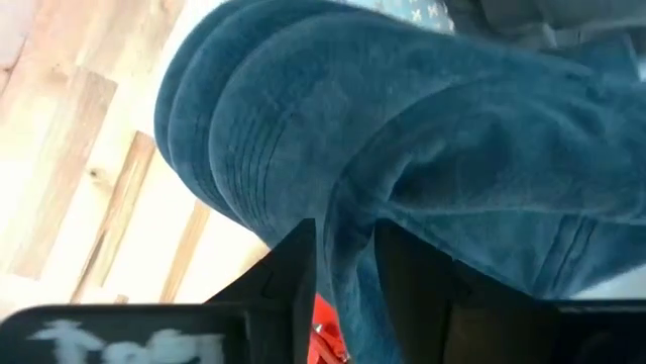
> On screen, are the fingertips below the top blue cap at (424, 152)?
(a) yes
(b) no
(a) yes
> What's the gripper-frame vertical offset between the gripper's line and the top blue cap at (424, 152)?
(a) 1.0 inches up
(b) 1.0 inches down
(a) 1.0 inches up
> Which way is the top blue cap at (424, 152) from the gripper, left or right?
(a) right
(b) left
(a) right
